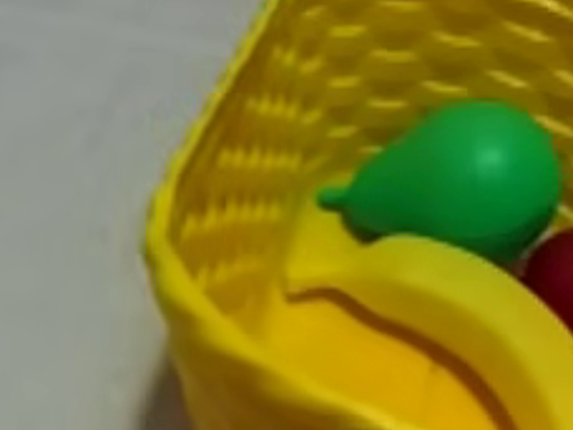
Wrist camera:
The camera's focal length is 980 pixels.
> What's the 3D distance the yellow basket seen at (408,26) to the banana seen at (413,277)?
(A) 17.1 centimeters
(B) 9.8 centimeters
(B) 9.8 centimeters
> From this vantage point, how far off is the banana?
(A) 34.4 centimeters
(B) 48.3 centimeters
(A) 34.4 centimeters
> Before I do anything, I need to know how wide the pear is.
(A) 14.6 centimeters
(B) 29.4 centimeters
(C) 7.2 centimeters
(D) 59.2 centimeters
(C) 7.2 centimeters
